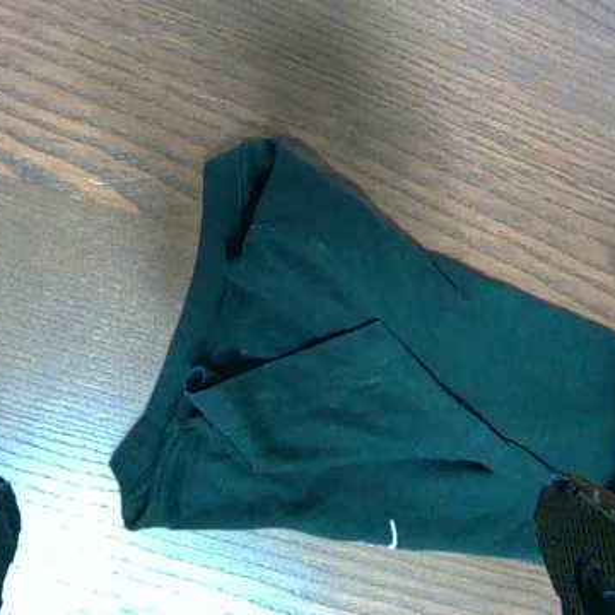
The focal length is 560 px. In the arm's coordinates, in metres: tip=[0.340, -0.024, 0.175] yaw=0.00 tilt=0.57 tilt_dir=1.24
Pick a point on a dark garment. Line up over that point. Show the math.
Dark garment: at (383, 393)
Where the gripper would land: (200, 406)
Error right in the picture ~ 0.096 m
Error up in the picture ~ 0.006 m
Picture right, in the arm's axes = (cos(yaw), sin(yaw)) = (cos(0.00), sin(0.00)) = (1.000, 0.000)
Picture up, in the arm's axes = (-sin(yaw), cos(yaw)) = (0.000, 1.000)
Move = error right * picture right + error up * picture up = 0.096 * (1.000, 0.000) + 0.006 * (0.000, 1.000) = (0.096, 0.006) m
New position = tip + move = (0.340, -0.024) + (0.096, 0.006) = (0.436, -0.018) m
Length of the move = sqrt(0.096**2 + 0.006**2) = 0.096 m
Lined up already (within 0.02 m)? 0.096 >= 0.02, so no
